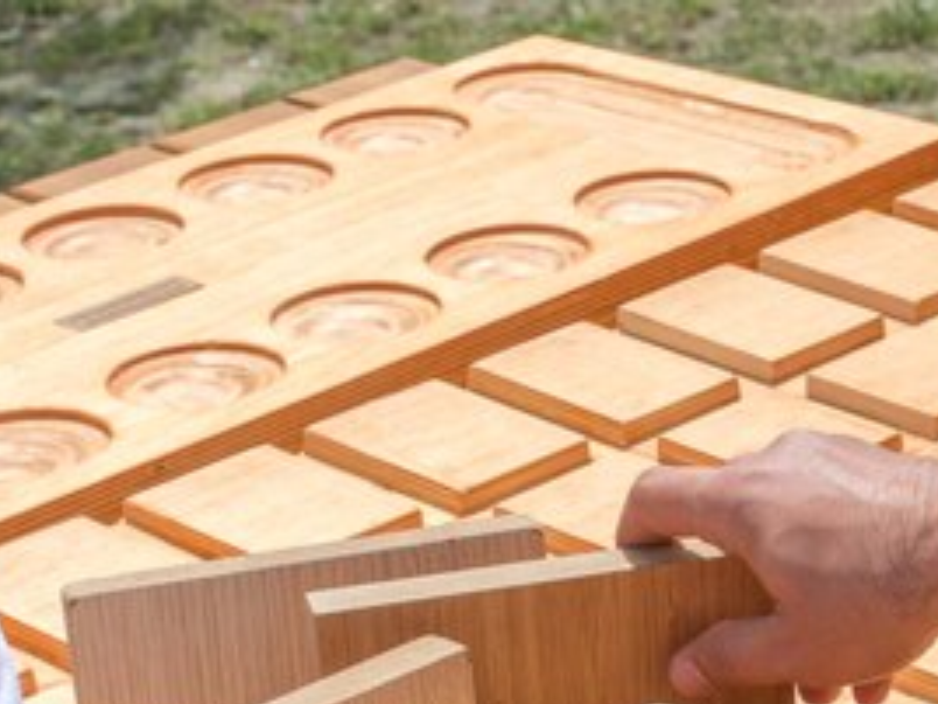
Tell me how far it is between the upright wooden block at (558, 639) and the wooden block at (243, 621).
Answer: 0.10 meters
